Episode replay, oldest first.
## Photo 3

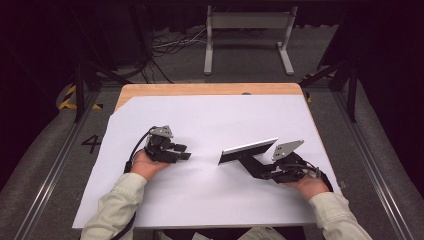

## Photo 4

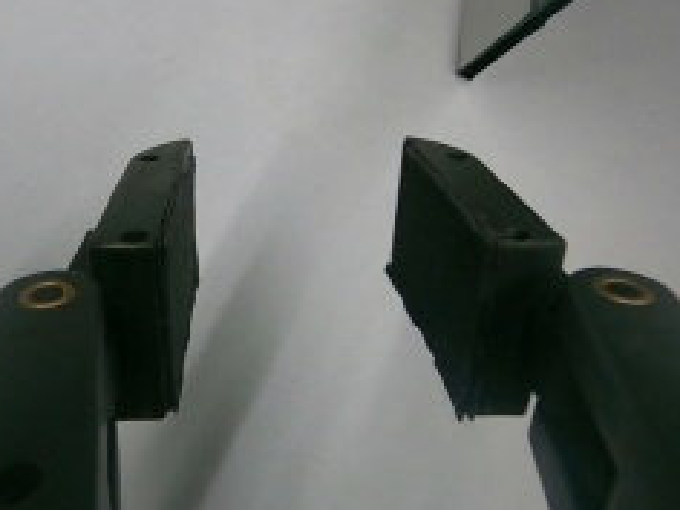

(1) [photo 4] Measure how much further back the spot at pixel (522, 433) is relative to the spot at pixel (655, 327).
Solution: 0.08 meters
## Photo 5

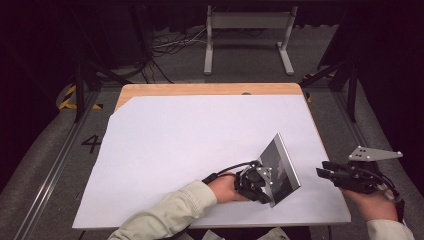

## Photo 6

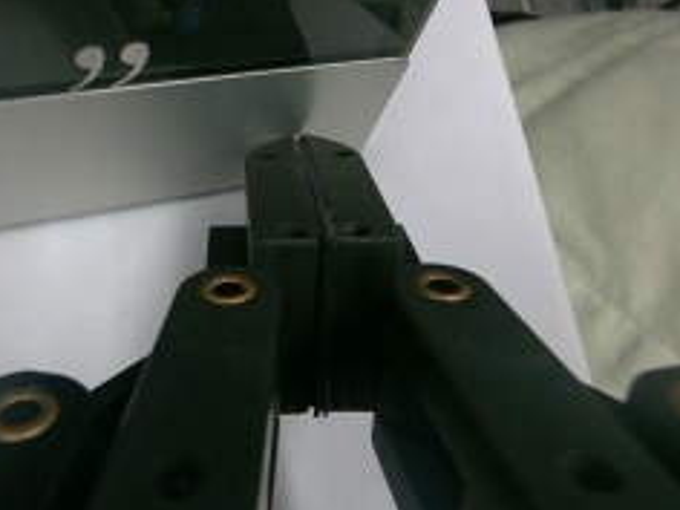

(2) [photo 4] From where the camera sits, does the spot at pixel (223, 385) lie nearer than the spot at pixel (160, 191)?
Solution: No
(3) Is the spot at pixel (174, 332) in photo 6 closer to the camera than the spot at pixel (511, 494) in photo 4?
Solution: Yes
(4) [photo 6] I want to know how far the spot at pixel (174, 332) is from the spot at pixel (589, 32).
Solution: 0.29 meters
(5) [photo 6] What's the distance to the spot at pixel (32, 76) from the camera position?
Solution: 0.10 meters
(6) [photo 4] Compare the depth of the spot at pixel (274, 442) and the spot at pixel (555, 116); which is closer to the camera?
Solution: The spot at pixel (274, 442)
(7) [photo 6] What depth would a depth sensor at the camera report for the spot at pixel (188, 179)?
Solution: 0.13 meters
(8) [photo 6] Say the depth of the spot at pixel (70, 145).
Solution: 0.11 meters
